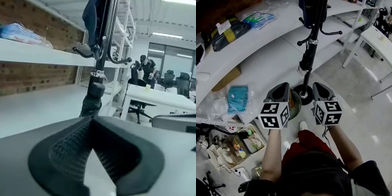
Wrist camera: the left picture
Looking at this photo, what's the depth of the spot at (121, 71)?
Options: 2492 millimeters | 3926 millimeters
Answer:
2492 millimeters
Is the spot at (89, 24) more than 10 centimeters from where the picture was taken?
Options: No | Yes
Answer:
Yes
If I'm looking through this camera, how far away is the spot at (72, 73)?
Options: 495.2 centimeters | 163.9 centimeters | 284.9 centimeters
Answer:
163.9 centimeters
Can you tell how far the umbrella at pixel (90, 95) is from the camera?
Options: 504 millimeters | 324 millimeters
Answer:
324 millimeters
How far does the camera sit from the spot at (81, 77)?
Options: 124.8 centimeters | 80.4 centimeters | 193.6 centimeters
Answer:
193.6 centimeters
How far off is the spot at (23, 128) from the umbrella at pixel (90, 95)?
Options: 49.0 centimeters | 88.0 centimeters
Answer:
49.0 centimeters
